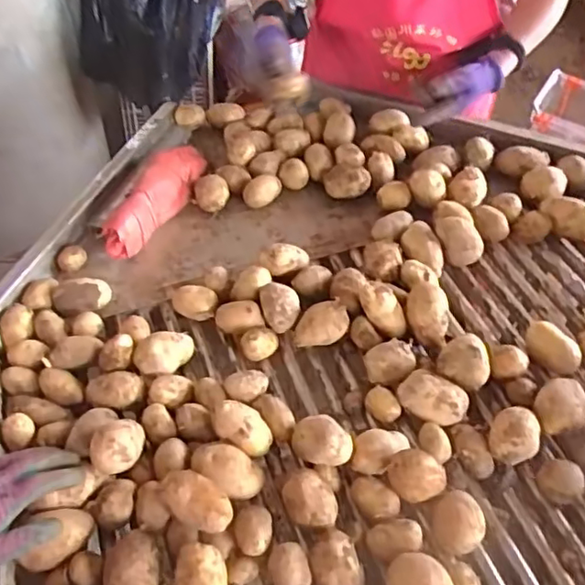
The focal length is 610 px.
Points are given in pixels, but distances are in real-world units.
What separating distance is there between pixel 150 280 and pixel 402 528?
0.508m

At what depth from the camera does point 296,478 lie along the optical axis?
65.8 cm

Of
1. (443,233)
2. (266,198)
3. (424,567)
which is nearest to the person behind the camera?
(424,567)

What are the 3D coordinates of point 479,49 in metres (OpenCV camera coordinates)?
(0.313, -0.407, 1.022)

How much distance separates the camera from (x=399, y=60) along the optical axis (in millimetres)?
1075

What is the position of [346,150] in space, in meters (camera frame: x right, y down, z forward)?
(0.095, -0.251, 1.074)

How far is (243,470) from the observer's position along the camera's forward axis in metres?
0.662

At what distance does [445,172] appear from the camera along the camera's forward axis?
1026 mm

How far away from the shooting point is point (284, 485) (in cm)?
66.4

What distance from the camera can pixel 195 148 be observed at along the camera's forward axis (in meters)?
1.176

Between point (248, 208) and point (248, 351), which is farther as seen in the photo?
point (248, 208)

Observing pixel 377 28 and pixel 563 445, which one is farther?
pixel 377 28

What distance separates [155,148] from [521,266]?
2.181 feet

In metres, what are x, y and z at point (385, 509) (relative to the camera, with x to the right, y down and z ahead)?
(0.100, 0.233, 0.654)

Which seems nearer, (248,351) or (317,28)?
(248,351)

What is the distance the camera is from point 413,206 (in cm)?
99.6

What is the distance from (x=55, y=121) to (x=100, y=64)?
0.719ft

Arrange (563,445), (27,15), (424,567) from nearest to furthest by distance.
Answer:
(424,567) → (563,445) → (27,15)

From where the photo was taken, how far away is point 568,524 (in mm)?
678

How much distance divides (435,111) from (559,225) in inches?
10.80

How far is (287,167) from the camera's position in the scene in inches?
41.02

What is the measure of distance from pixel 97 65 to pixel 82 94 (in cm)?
11.0

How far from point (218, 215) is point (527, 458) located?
1.991 feet
